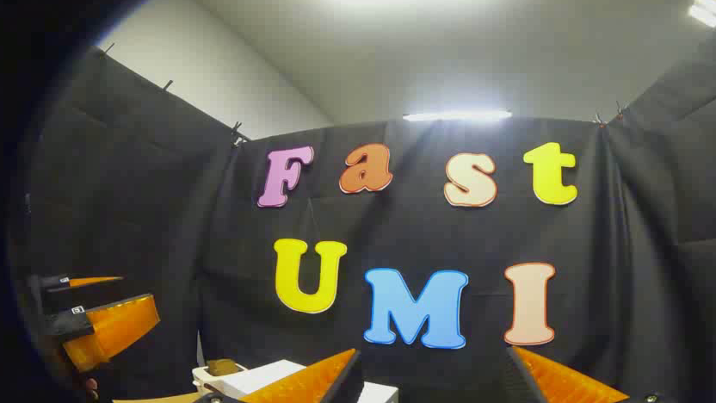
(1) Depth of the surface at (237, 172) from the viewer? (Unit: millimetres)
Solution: It's 1339 millimetres away.
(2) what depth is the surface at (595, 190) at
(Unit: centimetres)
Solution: 68.1 centimetres, roughly.
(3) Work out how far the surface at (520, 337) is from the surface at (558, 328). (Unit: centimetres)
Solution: Looks like 12.1 centimetres.
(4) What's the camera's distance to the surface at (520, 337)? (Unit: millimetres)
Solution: Its depth is about 589 millimetres.
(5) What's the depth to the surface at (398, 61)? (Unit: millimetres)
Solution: About 2188 millimetres.
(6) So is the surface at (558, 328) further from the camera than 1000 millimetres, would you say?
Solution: no
